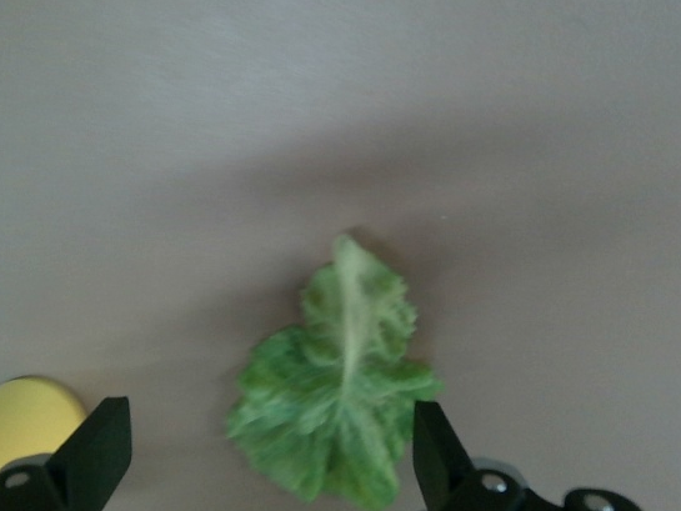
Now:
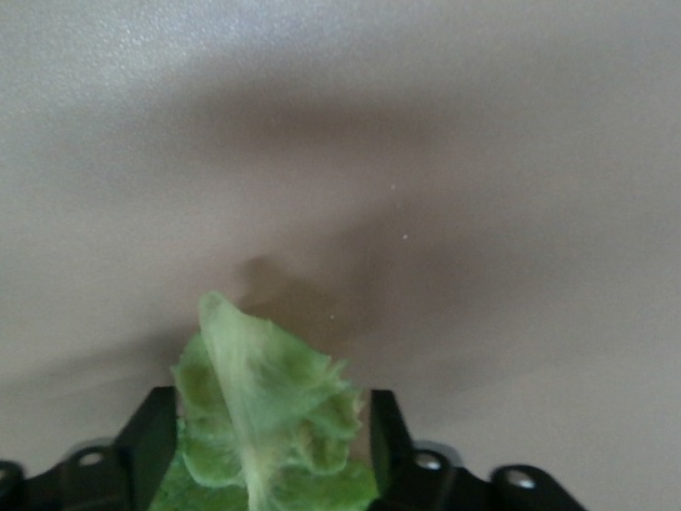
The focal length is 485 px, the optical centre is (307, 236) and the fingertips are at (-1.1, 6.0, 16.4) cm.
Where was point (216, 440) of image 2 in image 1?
[325, 337]
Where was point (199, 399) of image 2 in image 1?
[318, 310]
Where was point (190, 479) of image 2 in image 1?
[305, 365]
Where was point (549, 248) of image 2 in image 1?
[530, 227]
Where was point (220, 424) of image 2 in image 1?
[328, 327]
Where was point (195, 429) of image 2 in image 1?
[311, 332]
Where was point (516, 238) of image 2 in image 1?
[510, 220]
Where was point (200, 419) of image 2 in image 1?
[315, 325]
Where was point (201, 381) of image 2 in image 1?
[320, 299]
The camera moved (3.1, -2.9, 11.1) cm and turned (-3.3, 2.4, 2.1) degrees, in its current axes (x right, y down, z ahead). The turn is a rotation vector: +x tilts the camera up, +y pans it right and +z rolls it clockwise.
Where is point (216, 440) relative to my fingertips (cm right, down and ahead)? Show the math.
Match in image 1: (325, 337)
Lens distortion: small
With the camera's turn undone = (325, 337) rotated by (3.3, -2.4, -2.1) degrees = (308, 308)
Disparity in y = 308 − 440 = -132 px
Pixels from centre = 308 − 236 = 72 px
Depth = (focal length × move down − pixels from centre × move ahead) ÷ disparity = (485 × (-2.9) − 72 × 11.1) ÷ (-132) = (-1406.5 − 799.2) ÷ (-132) = -2205.7 ÷ (-132) = 16.7 cm
Right of the camera = (x − centre x) × depth ÷ focal length = (216 − 307) × 16.7 ÷ 485 = -3.1 cm
Down from the camera = (y − centre y) × depth ÷ focal length = (440 − 236) × 16.7 ÷ 485 = 7.0 cm
Offset = (right, down, depth) − fingertips = (-3.1, 7.0, 16.7) − (-1.1, 6.0, 16.4) = (-2.0, 1.0, 0.3) cm
Between the fingers? maybe
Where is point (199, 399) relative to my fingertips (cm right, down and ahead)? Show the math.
Match in image 1: (318, 310)
Lens distortion: small
With the camera's turn undone = (318, 310) rotated by (3.3, -2.4, -2.1) degrees = (300, 282)
Disparity in y = 282 − 399 = -117 px
Pixels from centre = 282 − 236 = 46 px
Depth = (focal length × move down − pixels from centre × move ahead) ÷ disparity = (485 × (-2.9) − 46 × 11.1) ÷ (-117) = (-1406.5 − 510.6) ÷ (-117) = -1917.1 ÷ (-117) = 16.4 cm
Right of the camera = (x − centre x) × depth ÷ focal length = (199 − 307) × 16.4 ÷ 485 = -3.7 cm
Down from the camera = (y − centre y) × depth ÷ focal length = (399 − 236) × 16.4 ÷ 485 = 5.5 cm
Offset = (right, down, depth) − fingertips = (-3.7, 5.5, 16.4) − (-1.1, 6.0, 16.4) = (-2.6, -0.5, 0.0) cm
Between the fingers? maybe
